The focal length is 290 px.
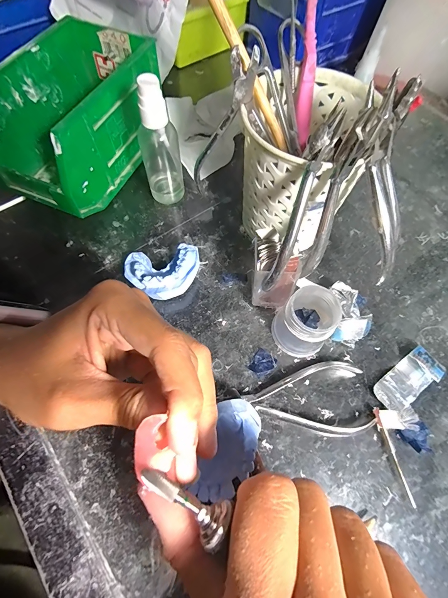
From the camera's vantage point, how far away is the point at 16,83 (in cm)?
25.6

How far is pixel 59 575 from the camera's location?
0.582 ft

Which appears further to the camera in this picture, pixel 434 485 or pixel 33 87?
pixel 33 87

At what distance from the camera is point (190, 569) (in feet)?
0.325

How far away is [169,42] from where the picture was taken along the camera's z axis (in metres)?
0.288

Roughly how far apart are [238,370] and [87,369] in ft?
0.419

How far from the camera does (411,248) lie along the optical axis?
11.27 inches

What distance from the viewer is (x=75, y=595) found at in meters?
0.173

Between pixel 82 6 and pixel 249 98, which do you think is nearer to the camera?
pixel 249 98

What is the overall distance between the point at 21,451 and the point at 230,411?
0.513ft

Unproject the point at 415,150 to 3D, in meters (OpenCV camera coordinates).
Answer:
(0.231, -0.179, 0.346)

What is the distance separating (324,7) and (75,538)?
56.1 cm

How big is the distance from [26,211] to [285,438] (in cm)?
31.1

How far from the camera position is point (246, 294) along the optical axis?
25.9 centimetres

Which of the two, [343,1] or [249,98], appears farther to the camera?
[343,1]

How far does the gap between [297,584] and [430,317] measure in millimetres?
245

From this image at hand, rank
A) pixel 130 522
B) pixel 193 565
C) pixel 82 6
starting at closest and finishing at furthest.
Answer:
pixel 193 565
pixel 130 522
pixel 82 6

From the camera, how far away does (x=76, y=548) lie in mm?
183

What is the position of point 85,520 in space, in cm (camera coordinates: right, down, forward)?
(-9.0, 14.4, 18.7)

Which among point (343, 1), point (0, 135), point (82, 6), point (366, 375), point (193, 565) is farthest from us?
point (343, 1)

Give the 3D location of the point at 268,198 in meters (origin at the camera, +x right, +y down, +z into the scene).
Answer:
(0.034, -0.077, 0.220)

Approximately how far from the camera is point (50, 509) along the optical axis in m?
0.191
